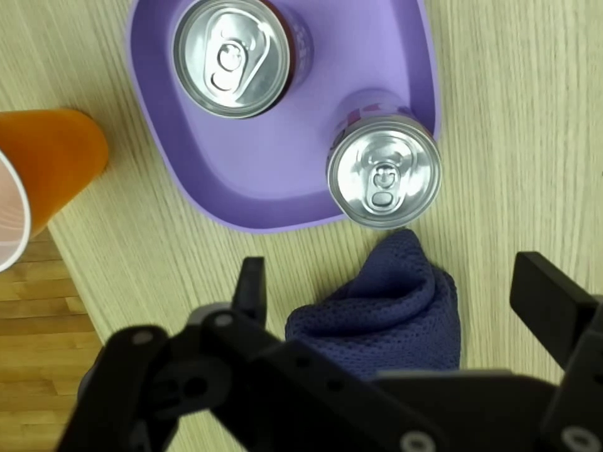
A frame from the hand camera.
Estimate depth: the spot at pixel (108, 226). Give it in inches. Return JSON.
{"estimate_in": 14.5}
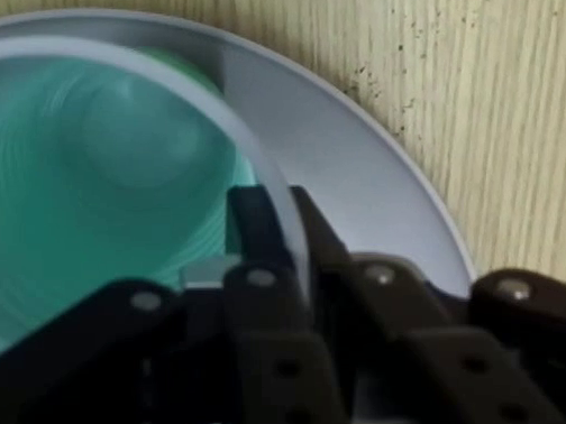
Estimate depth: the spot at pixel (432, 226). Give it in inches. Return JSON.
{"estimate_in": 11.3}
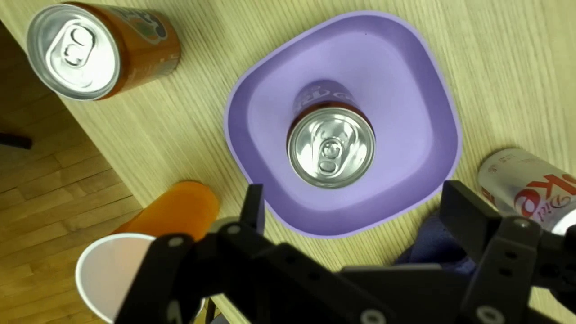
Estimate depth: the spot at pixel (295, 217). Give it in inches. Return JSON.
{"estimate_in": 12.8}
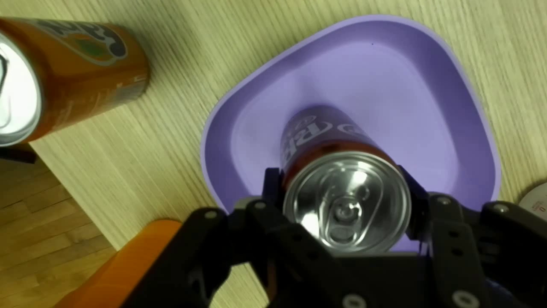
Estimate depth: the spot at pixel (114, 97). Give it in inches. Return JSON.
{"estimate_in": 7.5}
